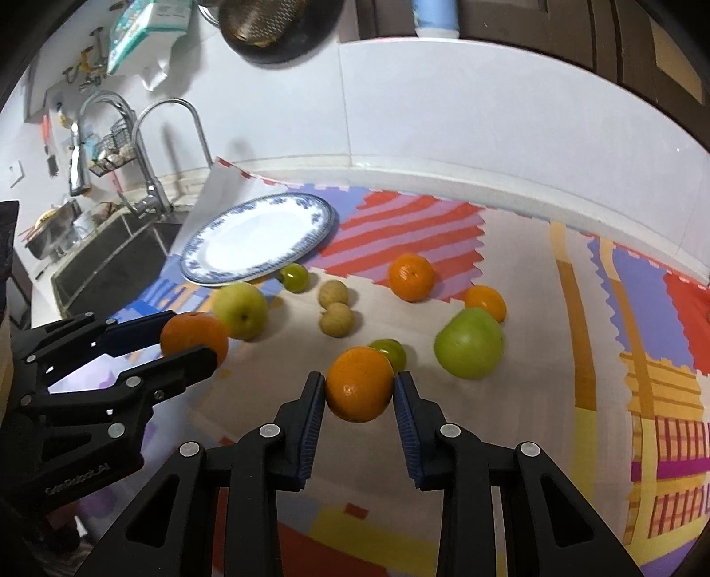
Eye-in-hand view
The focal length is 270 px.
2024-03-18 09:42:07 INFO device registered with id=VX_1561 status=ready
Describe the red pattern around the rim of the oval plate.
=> The pattern around the plate's rim is blue, not red.
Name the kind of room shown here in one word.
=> Kitchen
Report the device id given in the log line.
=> The device id is VX_1561.
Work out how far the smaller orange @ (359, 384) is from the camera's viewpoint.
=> 109 mm from the camera.
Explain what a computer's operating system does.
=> An operating system manages the computer's hardware and lets other programs run on it.
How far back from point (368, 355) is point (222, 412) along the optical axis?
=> Point (222, 412) is farther by 62 mm.
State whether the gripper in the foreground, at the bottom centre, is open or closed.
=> It is partly open, with its jaws on either side of an orange fruit.
